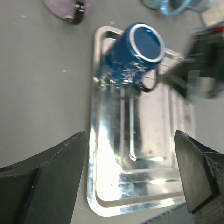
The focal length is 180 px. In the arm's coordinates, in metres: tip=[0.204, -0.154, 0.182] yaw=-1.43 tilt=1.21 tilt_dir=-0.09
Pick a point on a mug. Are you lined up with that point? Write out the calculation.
Mug: pixel (133, 53)
Going straight down, the gripper lands at: (75, 149)
Gap right in the picture ≈ 0.056 m
Gap up in the picture ≈ 0.145 m
Picture right, in the arm's axes = (cos(yaw), sin(yaw)) = (cos(-1.43), sin(-1.43)) = (0.140, -0.990)
Picture up, in the arm's axes = (-sin(yaw), cos(yaw)) = (0.990, 0.140)
Move = gap right * picture right + gap up * picture up = 0.056 * (0.140, -0.990) + 0.145 * (0.990, 0.140) = (0.151, -0.035) m
Target = tip + move = (0.204, -0.154) + (0.151, -0.035) = (0.355, -0.189) m
Distance to move = sqrt(0.151^2 + (-0.035)^2) = 0.155 m
Lined up (within 0.02 m)? 0.155 >= 0.02, so no
